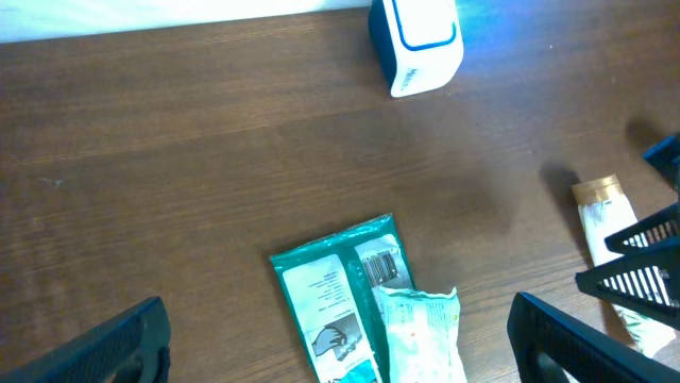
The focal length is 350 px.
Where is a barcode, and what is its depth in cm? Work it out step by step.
Pixel: (378, 264)
Opposite edges: (367, 273), (394, 263)
Size in the image = √((394 − 367)² + (273 − 263)²) = 29 px
Real size ≈ 3.2 cm
Depth = focal length × real size ÷ size in the image = 350 × 3.2 ÷ 29 = 38.6 cm
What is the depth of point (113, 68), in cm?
38.7
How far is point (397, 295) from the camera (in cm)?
35.2
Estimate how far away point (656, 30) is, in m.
0.574
